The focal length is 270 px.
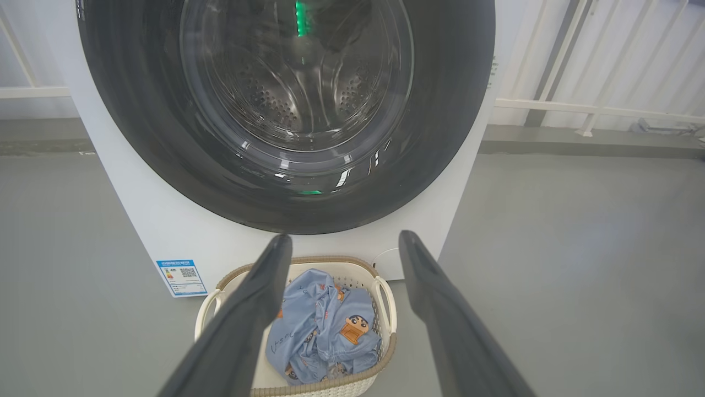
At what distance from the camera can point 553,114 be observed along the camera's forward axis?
55.14 inches

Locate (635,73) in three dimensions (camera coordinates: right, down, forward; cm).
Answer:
(134.7, -57.4, 120.0)

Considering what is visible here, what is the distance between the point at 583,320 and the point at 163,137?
2.806 ft

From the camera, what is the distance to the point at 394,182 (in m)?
0.42

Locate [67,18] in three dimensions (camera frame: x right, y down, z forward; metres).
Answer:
(-0.297, -0.185, 0.262)

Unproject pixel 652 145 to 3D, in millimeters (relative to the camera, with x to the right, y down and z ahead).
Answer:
(1564, -258, 1323)

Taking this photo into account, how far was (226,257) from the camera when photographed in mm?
492

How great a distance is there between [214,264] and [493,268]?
0.65 metres

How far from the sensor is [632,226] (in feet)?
2.87

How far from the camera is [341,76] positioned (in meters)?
0.38

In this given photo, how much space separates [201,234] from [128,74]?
0.26m

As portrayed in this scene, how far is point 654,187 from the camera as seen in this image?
113.1 cm

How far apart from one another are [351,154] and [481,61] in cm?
21.7

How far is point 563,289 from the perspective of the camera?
0.64 metres

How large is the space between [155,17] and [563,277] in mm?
937

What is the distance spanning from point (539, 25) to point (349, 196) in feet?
4.17

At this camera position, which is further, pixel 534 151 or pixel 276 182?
pixel 534 151

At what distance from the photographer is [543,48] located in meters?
1.17

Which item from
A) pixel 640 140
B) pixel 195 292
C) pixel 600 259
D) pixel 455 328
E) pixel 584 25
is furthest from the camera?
pixel 640 140

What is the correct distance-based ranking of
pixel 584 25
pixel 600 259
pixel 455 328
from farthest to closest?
1. pixel 584 25
2. pixel 600 259
3. pixel 455 328

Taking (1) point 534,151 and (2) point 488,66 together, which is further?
(1) point 534,151

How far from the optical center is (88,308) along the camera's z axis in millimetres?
524
